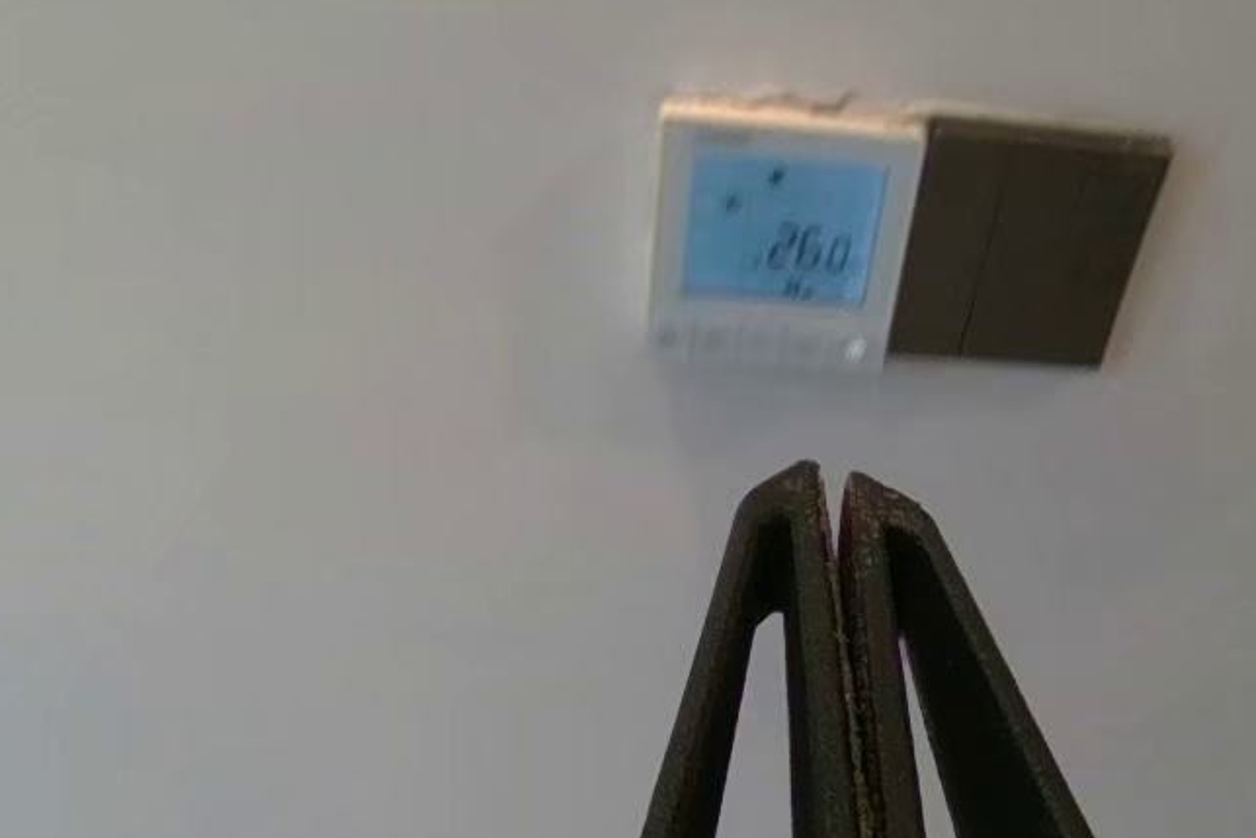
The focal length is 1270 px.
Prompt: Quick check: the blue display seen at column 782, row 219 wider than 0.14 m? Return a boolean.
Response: False

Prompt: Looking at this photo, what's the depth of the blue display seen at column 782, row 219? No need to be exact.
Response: ~42 cm.

